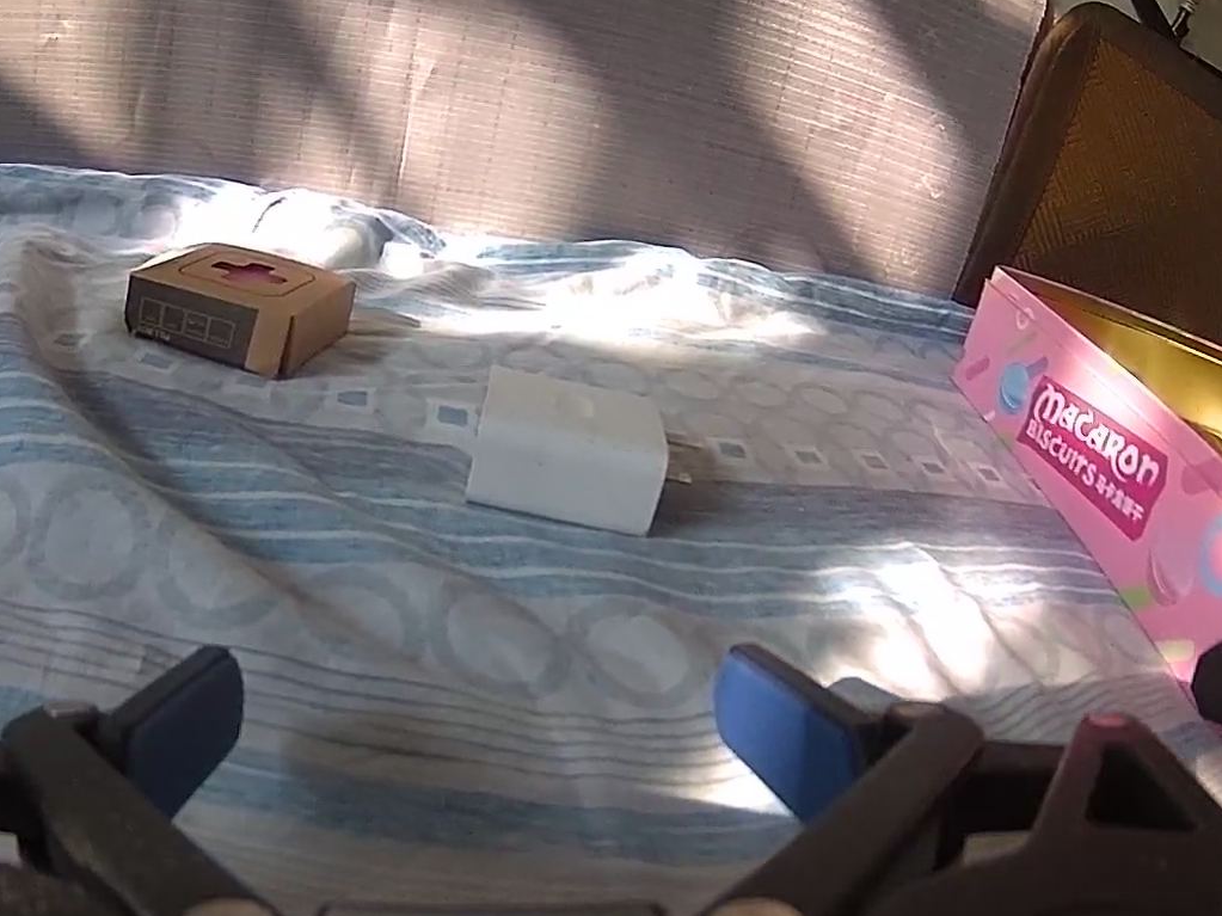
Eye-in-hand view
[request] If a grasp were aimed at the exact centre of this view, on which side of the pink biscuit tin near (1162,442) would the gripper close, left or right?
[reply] Left.
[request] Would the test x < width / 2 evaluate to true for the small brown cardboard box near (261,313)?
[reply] Yes.
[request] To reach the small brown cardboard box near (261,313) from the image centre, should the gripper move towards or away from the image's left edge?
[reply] Towards.
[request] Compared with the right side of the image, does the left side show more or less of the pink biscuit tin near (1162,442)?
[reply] Less.
